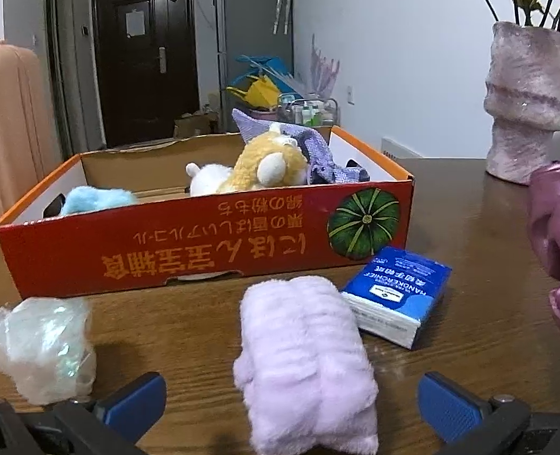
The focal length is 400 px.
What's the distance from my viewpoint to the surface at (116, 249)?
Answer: 10.6 in.
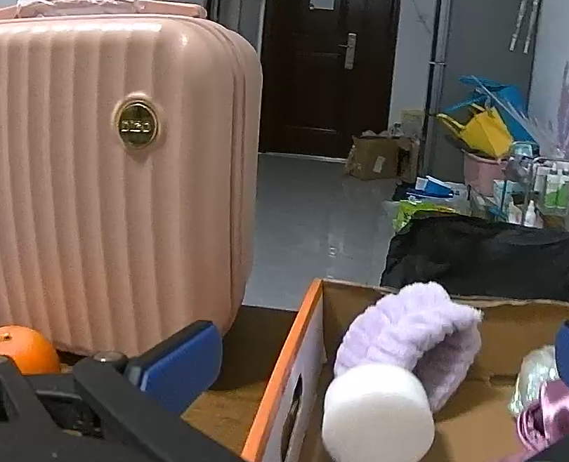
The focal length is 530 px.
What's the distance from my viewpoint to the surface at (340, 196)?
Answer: 142.9 in.
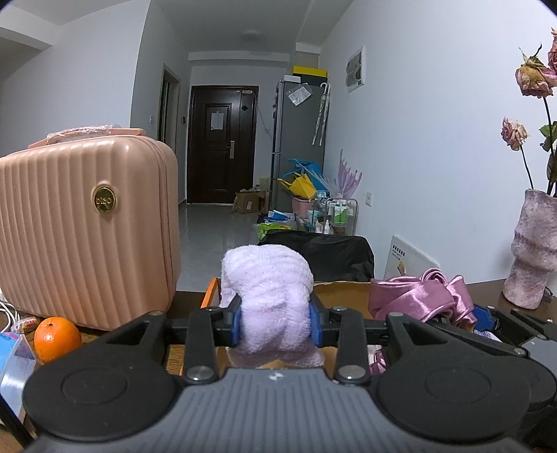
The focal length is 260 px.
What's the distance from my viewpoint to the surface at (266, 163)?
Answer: 175.3 in.
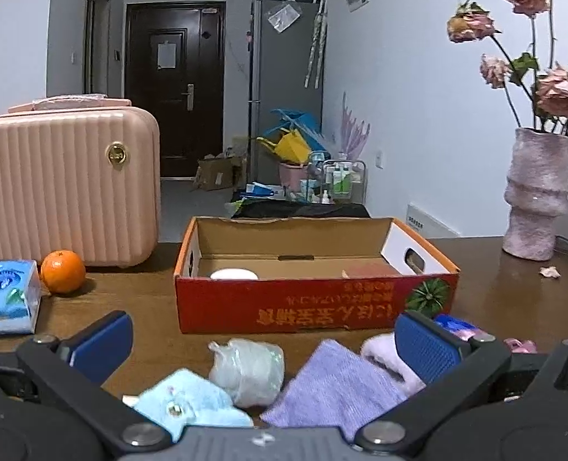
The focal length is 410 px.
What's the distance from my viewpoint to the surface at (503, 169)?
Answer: 42.1 in.
